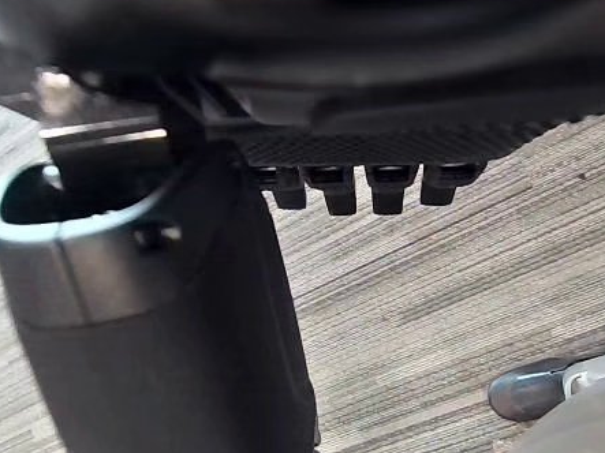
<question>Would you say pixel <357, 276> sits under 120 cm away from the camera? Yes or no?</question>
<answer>yes</answer>
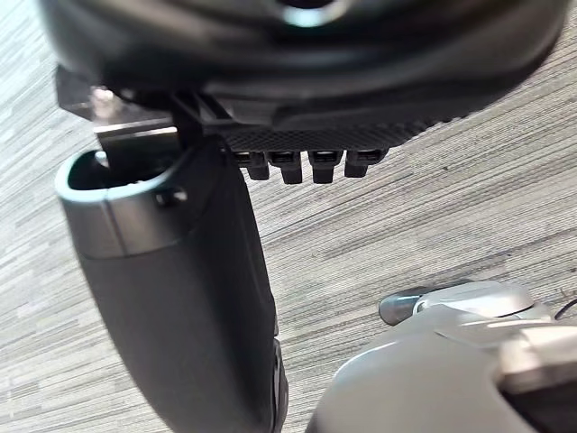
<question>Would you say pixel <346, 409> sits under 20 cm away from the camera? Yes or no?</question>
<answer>yes</answer>
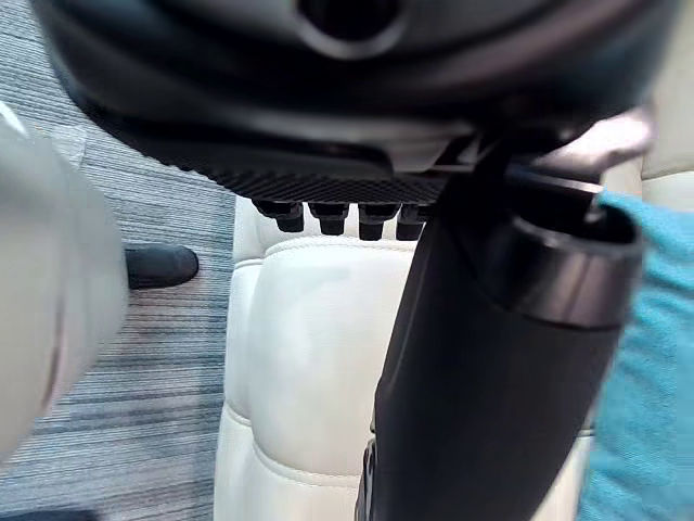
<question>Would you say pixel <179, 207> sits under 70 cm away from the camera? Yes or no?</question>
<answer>yes</answer>
